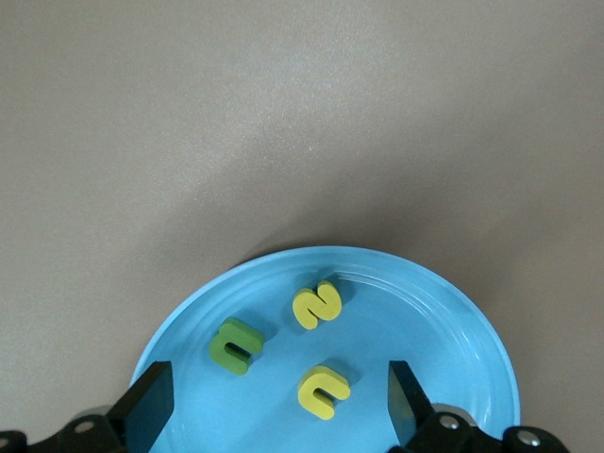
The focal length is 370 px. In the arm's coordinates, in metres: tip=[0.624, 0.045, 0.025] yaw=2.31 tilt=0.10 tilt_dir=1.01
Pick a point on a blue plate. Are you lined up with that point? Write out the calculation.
Blue plate: at (403, 313)
Spot straight below the gripper: (283, 337)
Offset right in the image ≈ 0.063 m
Offset up in the image ≈ 0.013 m
Image right, in the arm's axes = (cos(yaw), sin(yaw)) = (cos(2.31), sin(2.31)) = (-0.674, 0.739)
Image up, in the arm's axes = (-sin(yaw), cos(yaw)) = (-0.739, -0.674)
Move = offset right × image right + offset up × image up = 0.063 × (-0.674, 0.739) + 0.013 × (-0.739, -0.674) = (-0.052, 0.038) m
Target = tip + move = (0.624, 0.045) + (-0.052, 0.038) = (0.572, 0.083) m
Length of the move = √((-0.052)² + 0.038²) = 0.064 m
Lined up (within 0.02 m)? 0.064 ≥ 0.02, so no
